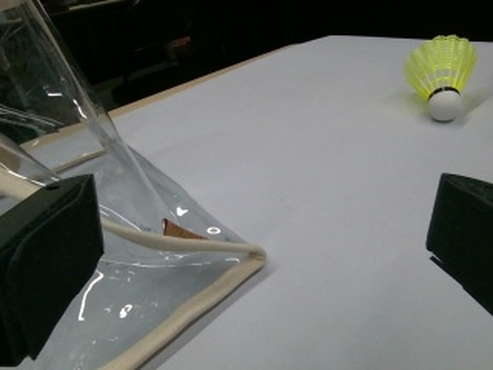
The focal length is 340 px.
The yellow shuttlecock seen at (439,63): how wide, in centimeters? ~5.8cm
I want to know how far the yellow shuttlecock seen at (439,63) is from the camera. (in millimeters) ~314mm
